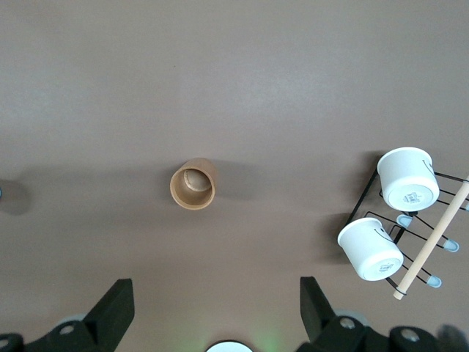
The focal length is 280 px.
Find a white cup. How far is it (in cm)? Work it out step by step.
Location: (409, 186)
Opposite edges: (401, 147), (414, 210)
Apparent size = √((414 - 401)² + (210 - 147)²) = 64 px
True size ≈ 11.9 cm
Distance from the camera = focal length × true size / apparent size = 280 × 11.9 / 64 = 52.1 cm
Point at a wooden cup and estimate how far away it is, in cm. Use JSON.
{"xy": [193, 185], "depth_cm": 62.1}
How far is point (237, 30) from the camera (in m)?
0.57
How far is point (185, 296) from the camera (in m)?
0.69
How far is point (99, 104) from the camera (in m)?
0.60
